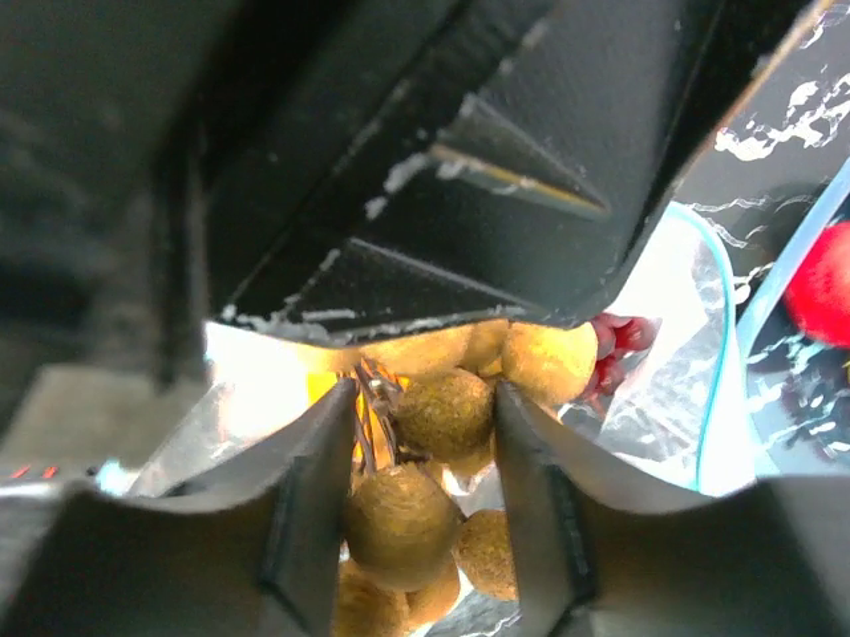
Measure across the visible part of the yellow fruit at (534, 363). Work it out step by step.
True span ≈ 2.8 cm
Endpoints: (502, 363), (594, 363)
Span in the image = 594 - 502 = 92 px
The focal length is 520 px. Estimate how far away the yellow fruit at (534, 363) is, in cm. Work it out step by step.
Depth = focal length × true span / span in the image = 520 × 2.8 / 92 = 15.8 cm
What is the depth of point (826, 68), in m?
0.424
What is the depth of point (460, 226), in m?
0.063
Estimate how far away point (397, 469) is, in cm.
12.8
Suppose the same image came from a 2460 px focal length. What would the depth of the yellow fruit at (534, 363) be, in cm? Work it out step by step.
Depth = focal length × true span / span in the image = 2460 × 2.8 / 92 = 74.9 cm
